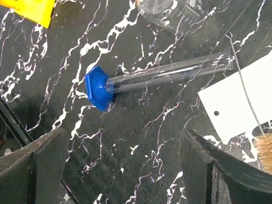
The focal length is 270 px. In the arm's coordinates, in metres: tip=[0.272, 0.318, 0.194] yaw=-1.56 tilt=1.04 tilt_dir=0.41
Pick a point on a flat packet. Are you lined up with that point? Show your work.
Flat packet: pixel (258, 96)
Spot straight below the gripper: (213, 123)
Offset right in the image ≈ 0.045 m
Offset up in the image ≈ 0.028 m
Image right, in the arm's axes = (cos(yaw), sin(yaw)) = (cos(-1.56), sin(-1.56)) = (0.011, -1.000)
Image up, in the arm's axes = (-sin(yaw), cos(yaw)) = (1.000, 0.011)
Move = offset right × image right + offset up × image up = 0.045 × (0.011, -1.000) + 0.028 × (1.000, 0.011) = (0.028, -0.045) m
Goal = tip + move = (0.272, 0.318) + (0.028, -0.045) = (0.300, 0.273) m
Distance to move = √(0.028² + (-0.045)²) = 0.053 m
Lined up (within 0.02 m)? 0.053 ≥ 0.02, so no
